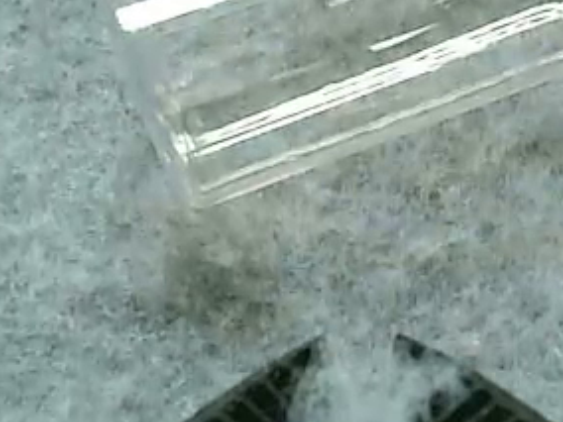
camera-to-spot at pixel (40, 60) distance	19 cm
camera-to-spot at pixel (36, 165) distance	18 cm
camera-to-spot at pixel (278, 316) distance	16 cm
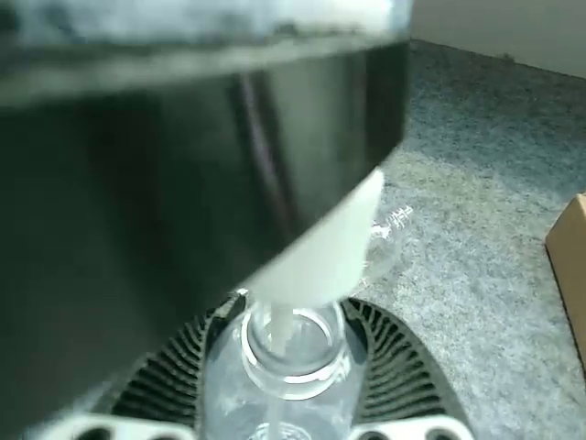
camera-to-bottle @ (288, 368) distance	11 cm
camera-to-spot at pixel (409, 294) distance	23 cm
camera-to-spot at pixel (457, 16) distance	39 cm
